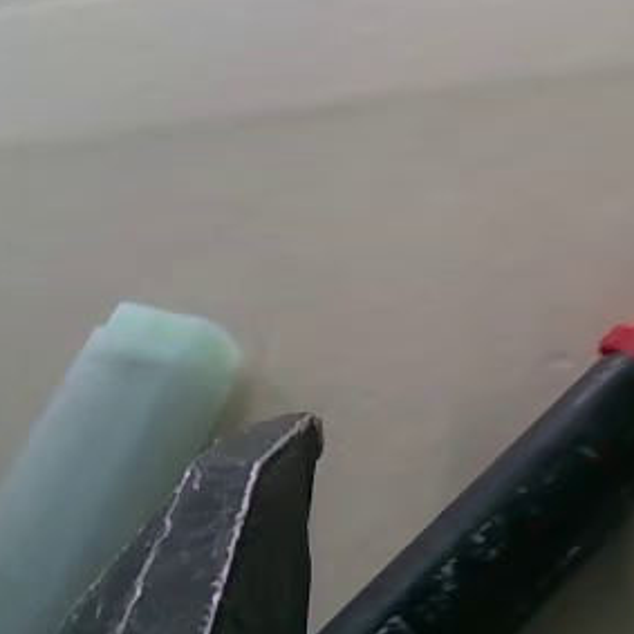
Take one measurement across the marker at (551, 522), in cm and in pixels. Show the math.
True size ≈ 1.7 cm
Endpoints: (491, 464), (586, 555)
Size in the image = √((586 − 491)² + (555 − 464)²) = 132 px
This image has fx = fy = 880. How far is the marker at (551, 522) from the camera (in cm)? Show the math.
Distance = focal length × true size ÷ size in the image = 880 × 1.7 ÷ 132 = 11.3 cm
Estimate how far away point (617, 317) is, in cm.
12.6
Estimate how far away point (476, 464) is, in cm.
12.2
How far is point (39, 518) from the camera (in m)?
0.122
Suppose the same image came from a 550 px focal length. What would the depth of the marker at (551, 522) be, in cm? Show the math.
Distance = focal length × true size ÷ size in the image = 550 × 1.7 ÷ 132 = 7.1 cm
